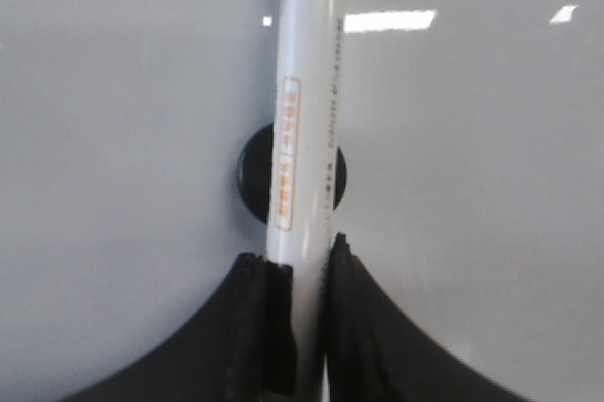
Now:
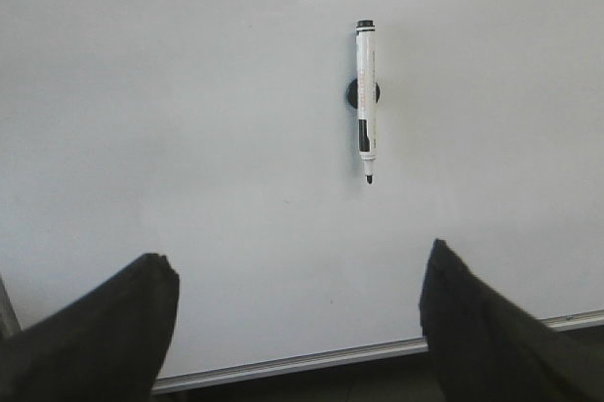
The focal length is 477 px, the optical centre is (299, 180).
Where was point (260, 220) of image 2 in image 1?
out of view
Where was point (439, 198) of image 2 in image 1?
out of view
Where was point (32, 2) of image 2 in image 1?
out of view
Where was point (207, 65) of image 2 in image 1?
out of view
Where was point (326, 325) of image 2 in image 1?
out of view
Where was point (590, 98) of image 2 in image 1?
out of view
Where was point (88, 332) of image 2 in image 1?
on the gripper
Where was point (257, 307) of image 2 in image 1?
out of view
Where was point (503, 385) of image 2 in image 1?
on the gripper
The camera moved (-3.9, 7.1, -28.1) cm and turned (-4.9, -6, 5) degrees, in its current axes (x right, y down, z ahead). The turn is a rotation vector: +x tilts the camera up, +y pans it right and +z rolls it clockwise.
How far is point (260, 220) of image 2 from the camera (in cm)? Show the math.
In image 1: out of view, so can't triangulate
Depth ≈ 45.4 cm
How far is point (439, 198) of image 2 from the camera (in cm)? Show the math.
In image 1: out of view, so can't triangulate
Depth ≈ 45.6 cm
